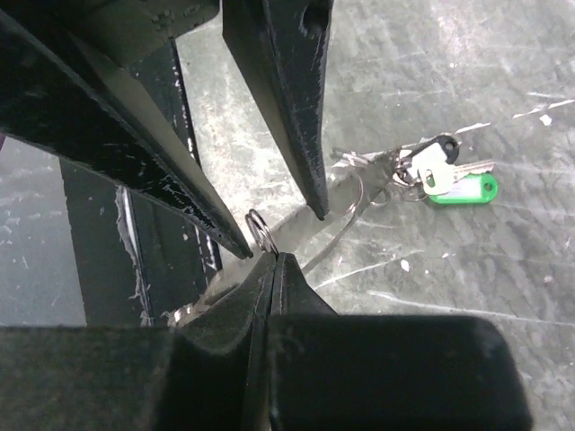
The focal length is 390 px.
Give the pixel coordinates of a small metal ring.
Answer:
(260, 232)

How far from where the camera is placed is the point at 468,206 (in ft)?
0.898

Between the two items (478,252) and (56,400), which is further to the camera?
(478,252)

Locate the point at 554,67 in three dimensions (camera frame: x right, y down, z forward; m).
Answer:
(0.190, -0.105, 0.270)

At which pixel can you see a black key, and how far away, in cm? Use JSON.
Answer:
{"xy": [446, 145], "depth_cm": 27.9}

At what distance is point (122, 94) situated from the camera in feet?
0.277

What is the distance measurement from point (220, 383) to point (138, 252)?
287 mm

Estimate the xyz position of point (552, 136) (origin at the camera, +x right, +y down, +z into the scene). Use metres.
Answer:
(0.186, -0.056, 0.267)

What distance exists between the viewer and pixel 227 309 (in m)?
0.090

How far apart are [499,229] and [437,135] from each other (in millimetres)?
79

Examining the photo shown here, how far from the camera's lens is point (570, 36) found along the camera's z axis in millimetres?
270

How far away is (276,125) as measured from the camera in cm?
11.9

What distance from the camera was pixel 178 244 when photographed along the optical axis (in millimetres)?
310

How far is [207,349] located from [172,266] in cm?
28.0

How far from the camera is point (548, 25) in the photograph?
0.898 feet

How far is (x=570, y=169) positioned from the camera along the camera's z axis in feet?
0.863

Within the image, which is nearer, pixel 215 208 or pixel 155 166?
pixel 155 166

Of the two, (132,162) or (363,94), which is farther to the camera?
(363,94)

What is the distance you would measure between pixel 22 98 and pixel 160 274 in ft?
0.847
